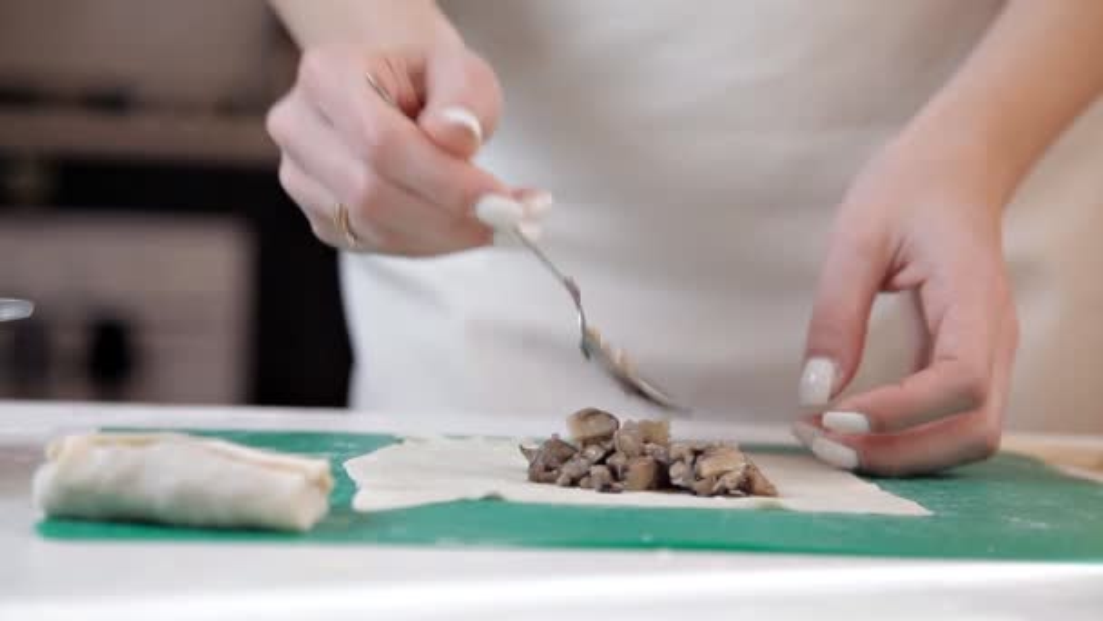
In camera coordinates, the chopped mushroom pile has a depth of 0.674 metres.
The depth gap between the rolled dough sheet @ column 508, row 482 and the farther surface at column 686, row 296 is 0.262 metres.
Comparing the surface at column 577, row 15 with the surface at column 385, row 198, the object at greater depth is the surface at column 577, row 15.
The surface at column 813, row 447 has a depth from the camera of 0.766 metres.
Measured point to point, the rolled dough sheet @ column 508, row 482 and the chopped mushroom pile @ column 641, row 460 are 0.041 metres apart.
